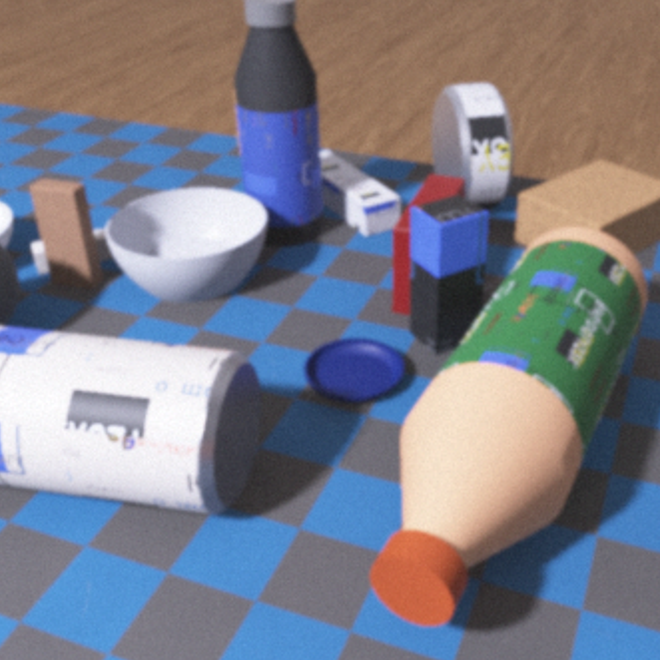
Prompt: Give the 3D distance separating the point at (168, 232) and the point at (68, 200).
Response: Around 3.0 in

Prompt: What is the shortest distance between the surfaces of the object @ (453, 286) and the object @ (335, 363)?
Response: Around 0.8 in

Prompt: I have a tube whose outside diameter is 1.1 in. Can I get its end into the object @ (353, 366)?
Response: Yes

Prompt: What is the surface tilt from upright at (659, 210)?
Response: Around 1°

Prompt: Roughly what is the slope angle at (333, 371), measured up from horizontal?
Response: Around 1°

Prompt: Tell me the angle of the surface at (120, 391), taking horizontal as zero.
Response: Around 30°

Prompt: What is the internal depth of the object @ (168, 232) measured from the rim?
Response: Around 1.2 in

